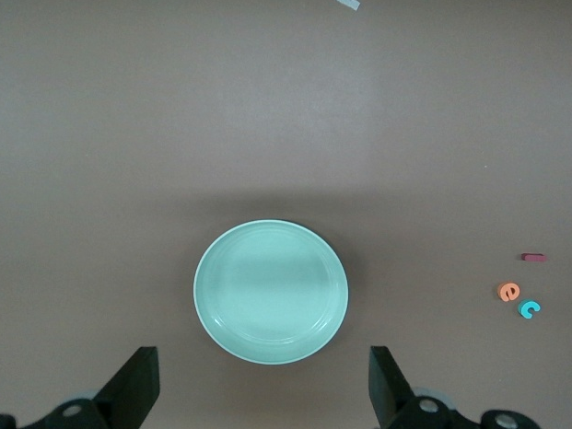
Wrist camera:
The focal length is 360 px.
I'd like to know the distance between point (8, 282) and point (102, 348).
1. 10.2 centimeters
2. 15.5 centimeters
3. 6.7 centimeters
2
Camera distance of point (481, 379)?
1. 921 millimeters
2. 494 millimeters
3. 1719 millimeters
2
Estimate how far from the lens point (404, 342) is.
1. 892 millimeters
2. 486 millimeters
2
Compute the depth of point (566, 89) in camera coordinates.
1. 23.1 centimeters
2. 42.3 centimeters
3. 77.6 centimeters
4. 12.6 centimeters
2
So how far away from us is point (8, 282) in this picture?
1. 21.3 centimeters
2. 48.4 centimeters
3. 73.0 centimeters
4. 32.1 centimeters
2
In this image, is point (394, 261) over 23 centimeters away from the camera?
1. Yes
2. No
1
